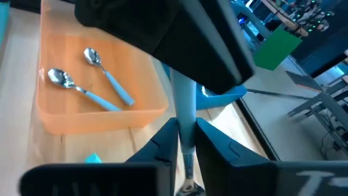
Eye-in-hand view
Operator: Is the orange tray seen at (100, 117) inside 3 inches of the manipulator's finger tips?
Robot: nope
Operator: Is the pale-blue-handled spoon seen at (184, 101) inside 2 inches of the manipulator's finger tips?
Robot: yep
